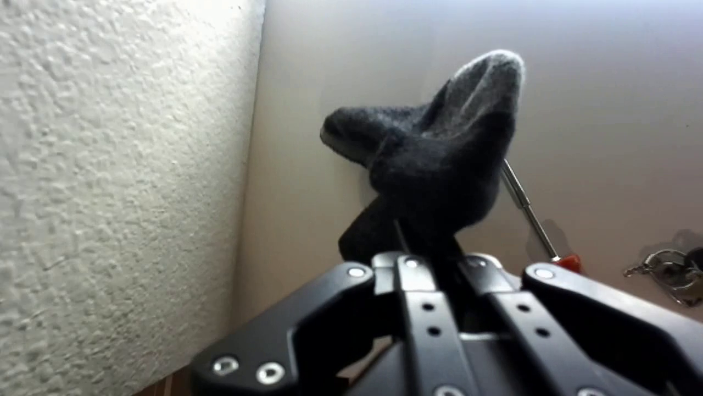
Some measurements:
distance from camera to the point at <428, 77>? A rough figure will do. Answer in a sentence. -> The picture puts the point at <428, 77> at a depth of 32 cm.
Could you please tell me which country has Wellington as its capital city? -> New Zealand
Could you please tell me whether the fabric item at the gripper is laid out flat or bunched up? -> The fabric item is bunched up.
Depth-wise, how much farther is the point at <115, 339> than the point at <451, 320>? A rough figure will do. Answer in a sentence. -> Subtracting the depth of the point at <451, 320> from that of the point at <115, 339> gives 10 cm.
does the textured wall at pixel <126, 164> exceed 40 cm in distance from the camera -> no
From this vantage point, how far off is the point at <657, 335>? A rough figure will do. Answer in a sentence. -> The camera's distance to the point at <657, 335> comes out to 10 cm.
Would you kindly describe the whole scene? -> A black mechanical gripper reaches in from the bottom of the view, with a dark, sock-like piece of fabric at its tips. A tool with a thin metal shaft and a small cluster of metallic items lie on a pale, smooth surface to the right. A rough, pale wall fills the left side.
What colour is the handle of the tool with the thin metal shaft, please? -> The handle is red-orange.
